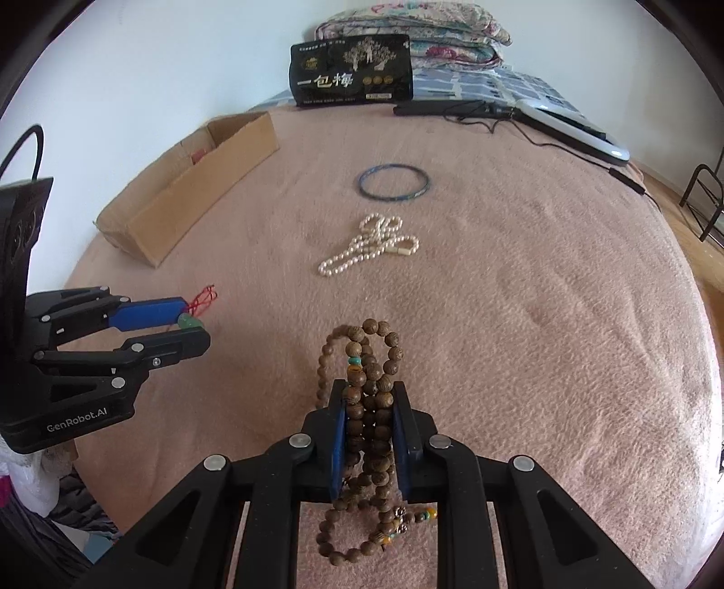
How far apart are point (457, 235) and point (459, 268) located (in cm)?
3.5

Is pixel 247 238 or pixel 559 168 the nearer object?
pixel 247 238

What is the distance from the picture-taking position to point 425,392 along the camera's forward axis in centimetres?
14.6

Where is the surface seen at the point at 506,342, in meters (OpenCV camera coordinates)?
(0.087, 0.017, 0.155)

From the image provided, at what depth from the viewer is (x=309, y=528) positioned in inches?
4.46

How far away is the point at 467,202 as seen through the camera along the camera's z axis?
0.225m

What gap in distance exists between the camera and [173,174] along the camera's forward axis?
33.2cm

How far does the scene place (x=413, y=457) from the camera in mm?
73

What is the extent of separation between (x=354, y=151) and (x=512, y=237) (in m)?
0.219

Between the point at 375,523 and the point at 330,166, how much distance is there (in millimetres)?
329

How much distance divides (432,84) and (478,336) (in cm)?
76.3

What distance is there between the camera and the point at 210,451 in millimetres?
139

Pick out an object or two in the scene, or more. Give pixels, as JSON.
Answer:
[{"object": "brown wooden bead necklace", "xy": [369, 403]}]

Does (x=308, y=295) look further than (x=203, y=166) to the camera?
No

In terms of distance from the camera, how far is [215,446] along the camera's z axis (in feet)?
0.462

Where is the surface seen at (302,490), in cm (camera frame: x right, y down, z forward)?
(-1.7, 4.7, 6.3)

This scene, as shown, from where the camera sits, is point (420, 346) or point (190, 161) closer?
point (420, 346)

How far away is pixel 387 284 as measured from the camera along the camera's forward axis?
0.612 ft
